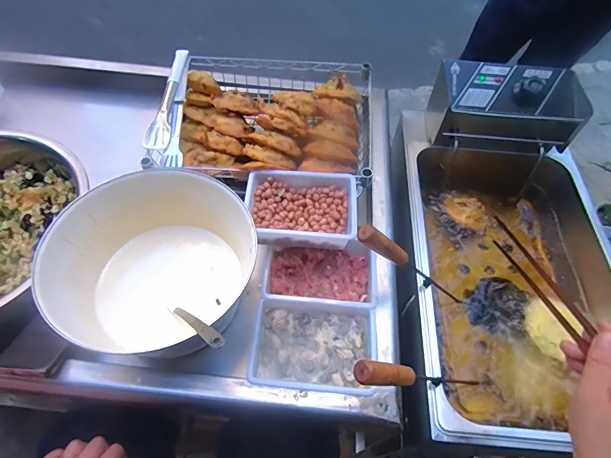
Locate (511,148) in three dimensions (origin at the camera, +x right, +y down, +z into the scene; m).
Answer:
(0.412, -0.161, 0.761)

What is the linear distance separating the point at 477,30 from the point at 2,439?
1.976 meters

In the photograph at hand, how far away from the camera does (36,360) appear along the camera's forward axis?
0.491 m

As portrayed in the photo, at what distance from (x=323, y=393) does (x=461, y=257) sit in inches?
15.31

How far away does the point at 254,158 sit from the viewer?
65.7 centimetres

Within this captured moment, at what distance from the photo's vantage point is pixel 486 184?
0.828 m

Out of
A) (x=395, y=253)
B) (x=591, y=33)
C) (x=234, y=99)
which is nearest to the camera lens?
(x=395, y=253)

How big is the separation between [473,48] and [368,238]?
3.638ft

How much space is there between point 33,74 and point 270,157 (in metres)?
0.629

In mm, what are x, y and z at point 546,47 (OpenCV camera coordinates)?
(794, -600, 1253)

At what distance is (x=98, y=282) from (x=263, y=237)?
0.844 feet

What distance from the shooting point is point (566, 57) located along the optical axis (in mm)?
1251

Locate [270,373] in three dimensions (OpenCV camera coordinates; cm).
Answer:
(-4.8, 19.9, 52.3)

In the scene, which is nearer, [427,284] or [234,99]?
[427,284]

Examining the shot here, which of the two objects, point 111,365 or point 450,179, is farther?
point 450,179

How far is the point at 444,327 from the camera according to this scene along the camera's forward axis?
658 mm

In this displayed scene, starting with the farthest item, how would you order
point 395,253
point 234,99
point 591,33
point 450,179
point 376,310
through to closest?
point 591,33 > point 450,179 > point 234,99 > point 376,310 > point 395,253

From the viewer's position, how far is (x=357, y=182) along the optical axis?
63.5 centimetres

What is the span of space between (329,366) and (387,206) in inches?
11.70

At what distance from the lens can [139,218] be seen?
60.4cm

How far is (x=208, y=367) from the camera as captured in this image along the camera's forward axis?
55.6 centimetres

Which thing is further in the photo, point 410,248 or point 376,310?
point 410,248

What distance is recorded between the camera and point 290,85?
83.9 cm
